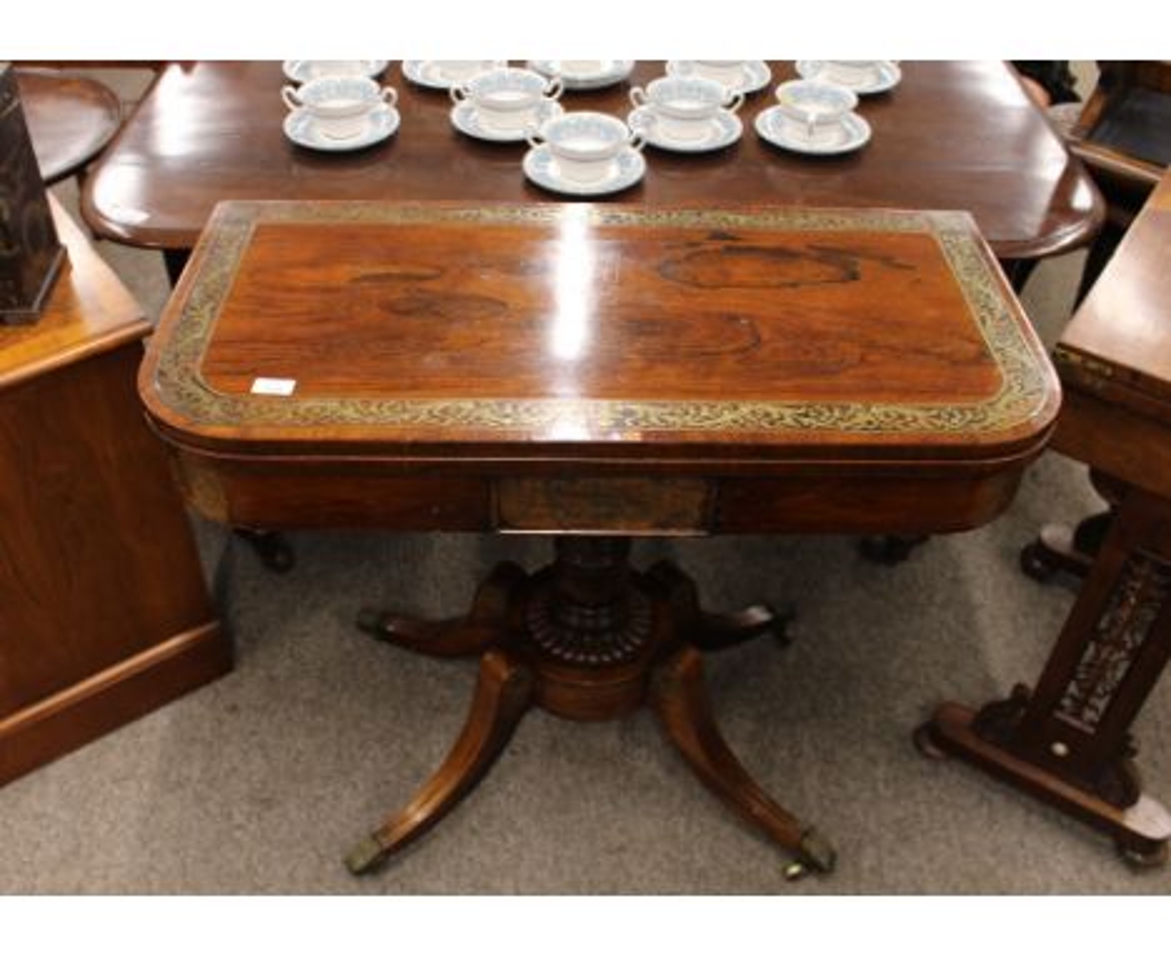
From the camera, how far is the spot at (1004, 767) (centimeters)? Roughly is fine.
Around 230 cm
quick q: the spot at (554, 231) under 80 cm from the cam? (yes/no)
No
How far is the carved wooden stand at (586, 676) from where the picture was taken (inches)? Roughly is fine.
Around 89 in
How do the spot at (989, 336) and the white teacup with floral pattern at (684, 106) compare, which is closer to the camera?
The spot at (989, 336)
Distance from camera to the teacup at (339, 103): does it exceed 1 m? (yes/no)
Yes
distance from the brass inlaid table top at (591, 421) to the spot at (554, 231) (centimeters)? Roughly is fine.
Around 34 cm
